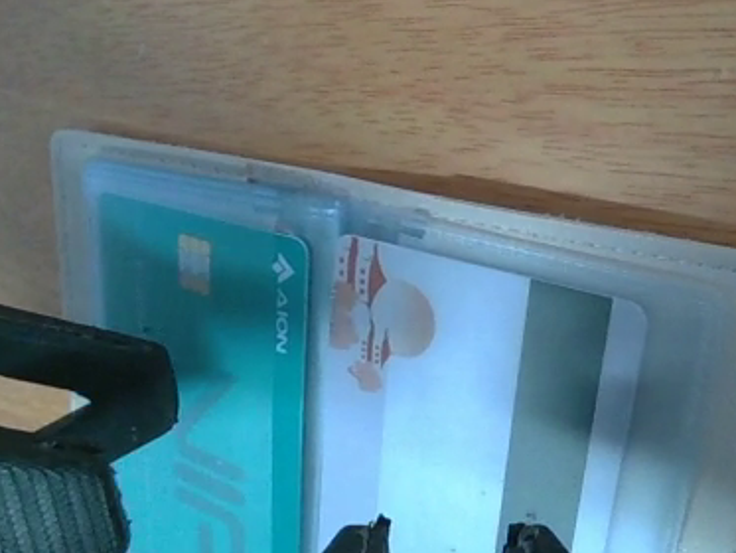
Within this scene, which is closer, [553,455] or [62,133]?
[553,455]

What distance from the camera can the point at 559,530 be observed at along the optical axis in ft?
0.385

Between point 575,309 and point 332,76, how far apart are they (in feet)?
0.193

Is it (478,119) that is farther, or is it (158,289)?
(158,289)

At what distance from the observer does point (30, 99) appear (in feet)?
0.628

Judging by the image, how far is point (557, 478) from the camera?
0.116 m

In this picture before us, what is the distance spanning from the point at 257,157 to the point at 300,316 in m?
0.033

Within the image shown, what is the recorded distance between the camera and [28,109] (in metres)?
0.193

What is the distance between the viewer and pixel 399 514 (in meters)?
0.135

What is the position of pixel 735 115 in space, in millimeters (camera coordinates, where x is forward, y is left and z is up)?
(98, -48, 21)

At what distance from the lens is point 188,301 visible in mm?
155

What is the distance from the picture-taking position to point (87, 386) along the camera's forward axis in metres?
0.143

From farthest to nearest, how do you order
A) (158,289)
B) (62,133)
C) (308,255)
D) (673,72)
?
(62,133), (158,289), (308,255), (673,72)

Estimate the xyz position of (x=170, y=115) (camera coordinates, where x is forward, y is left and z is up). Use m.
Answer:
(0.163, 0.040, 0.033)

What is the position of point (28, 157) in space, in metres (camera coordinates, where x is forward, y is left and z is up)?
(0.197, 0.082, 0.029)

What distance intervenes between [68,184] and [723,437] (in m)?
0.152

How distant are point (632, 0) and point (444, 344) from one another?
0.057 metres

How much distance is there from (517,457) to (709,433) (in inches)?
1.14

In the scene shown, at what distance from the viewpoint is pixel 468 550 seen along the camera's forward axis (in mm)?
128

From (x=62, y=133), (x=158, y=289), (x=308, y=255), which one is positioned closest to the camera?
(x=308, y=255)

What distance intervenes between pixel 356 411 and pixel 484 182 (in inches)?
1.80

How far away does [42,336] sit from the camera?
0.141 metres

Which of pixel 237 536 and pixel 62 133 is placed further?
pixel 62 133
